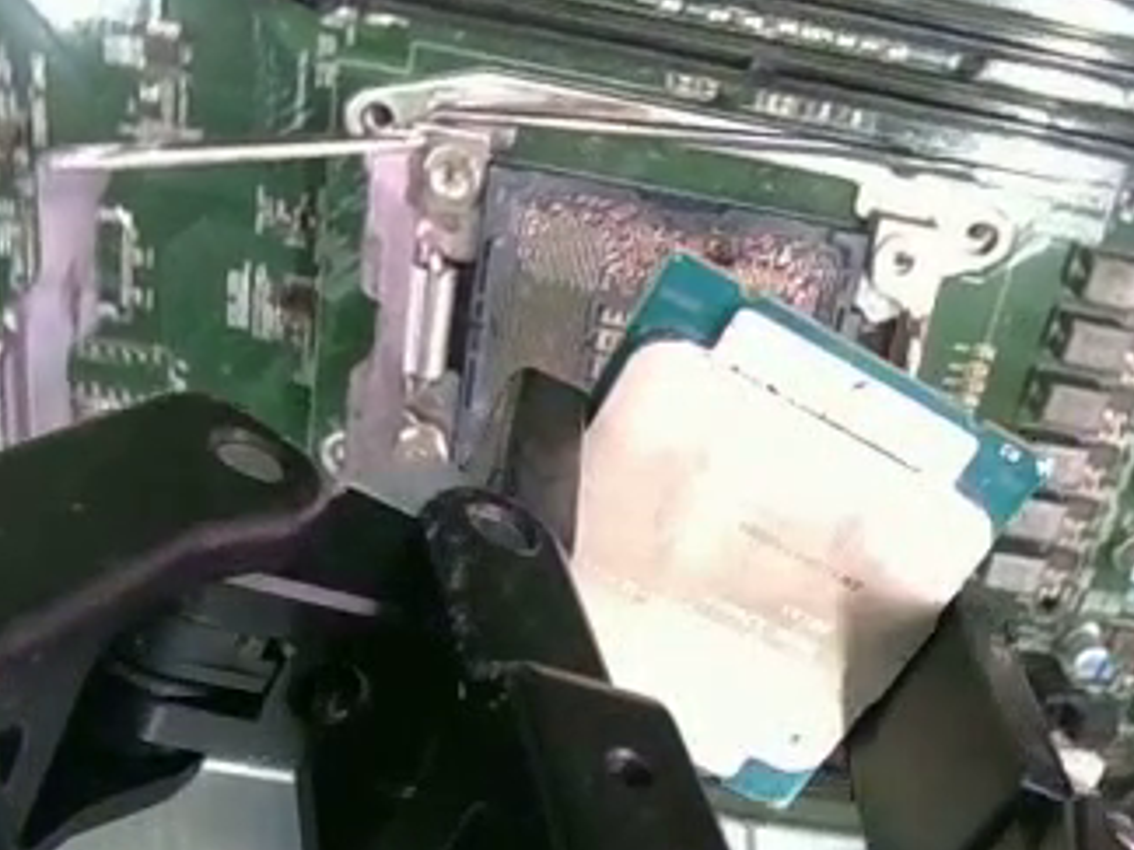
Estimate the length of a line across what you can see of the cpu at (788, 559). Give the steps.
Actual size ≈ 4.3 cm
Edges: (586, 425), (918, 646)
Size in pixels = √((918 - 586)² + (646 - 425)²) = 399 px
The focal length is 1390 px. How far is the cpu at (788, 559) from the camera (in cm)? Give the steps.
Distance from the camera = focal length · actual size / size in pixels = 1390 · 4.3 / 399 = 15.0 cm
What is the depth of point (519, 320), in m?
0.221
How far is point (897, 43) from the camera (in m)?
0.202
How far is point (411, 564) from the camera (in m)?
0.113
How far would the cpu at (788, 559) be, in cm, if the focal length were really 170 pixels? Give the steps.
Distance from the camera = focal length · actual size / size in pixels = 170 · 4.3 / 399 = 1.8 cm
